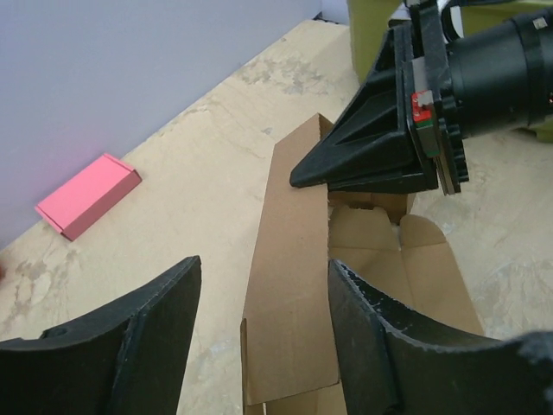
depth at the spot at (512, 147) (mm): 425
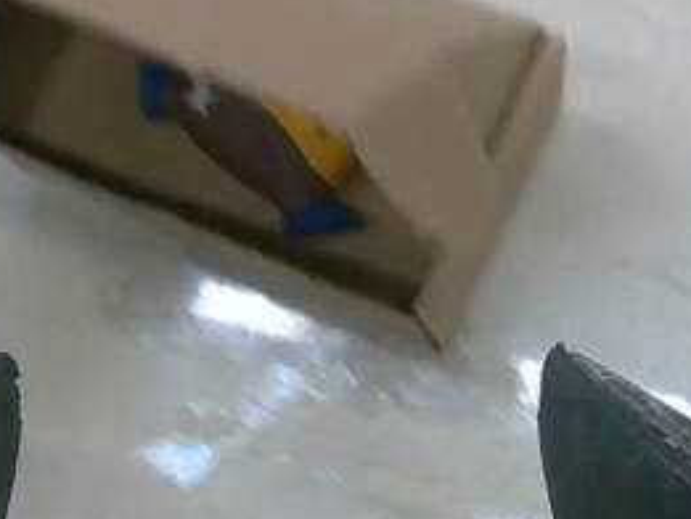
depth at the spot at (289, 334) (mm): 339
